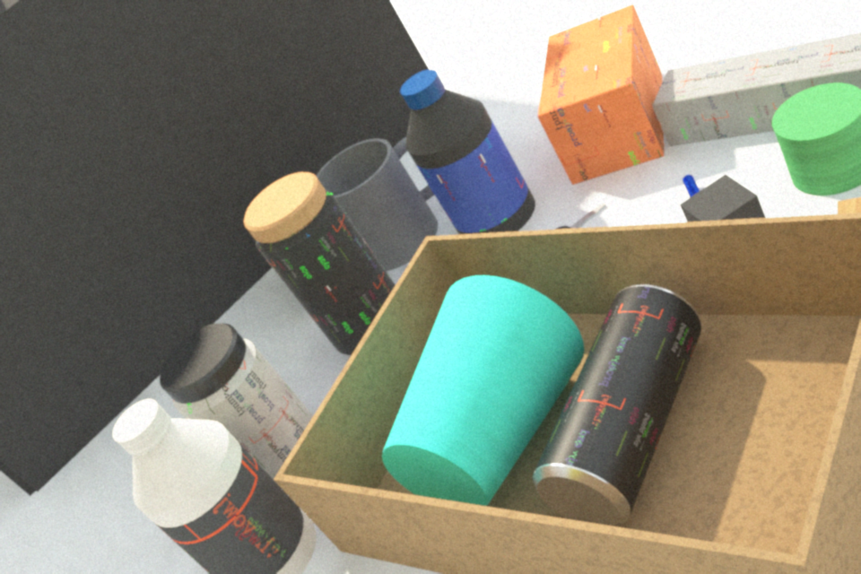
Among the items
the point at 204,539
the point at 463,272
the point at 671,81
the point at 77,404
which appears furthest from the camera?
the point at 77,404

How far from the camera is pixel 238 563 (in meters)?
0.595

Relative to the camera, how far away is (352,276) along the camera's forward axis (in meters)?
0.709

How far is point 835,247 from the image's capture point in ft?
1.721

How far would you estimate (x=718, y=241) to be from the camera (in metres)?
0.559

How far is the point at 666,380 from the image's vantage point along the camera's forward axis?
54.1 centimetres

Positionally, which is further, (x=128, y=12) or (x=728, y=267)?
(x=128, y=12)

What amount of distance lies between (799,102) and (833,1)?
0.657ft

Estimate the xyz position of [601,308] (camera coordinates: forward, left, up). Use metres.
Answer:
(0.651, -0.110, -0.014)

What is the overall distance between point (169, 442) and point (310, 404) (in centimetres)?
18.4

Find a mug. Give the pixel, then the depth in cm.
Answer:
[381, 199], 78.0 cm

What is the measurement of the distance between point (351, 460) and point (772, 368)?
0.830 ft

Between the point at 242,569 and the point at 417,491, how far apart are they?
0.118m

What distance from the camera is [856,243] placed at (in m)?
0.516

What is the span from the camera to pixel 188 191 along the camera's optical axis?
2.794ft

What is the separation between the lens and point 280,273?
709 millimetres

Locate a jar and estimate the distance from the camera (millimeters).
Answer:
(319,256), 691 millimeters

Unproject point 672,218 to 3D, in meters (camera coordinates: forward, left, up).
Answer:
(0.695, -0.166, 0.047)

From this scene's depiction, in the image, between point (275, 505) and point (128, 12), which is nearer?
point (275, 505)
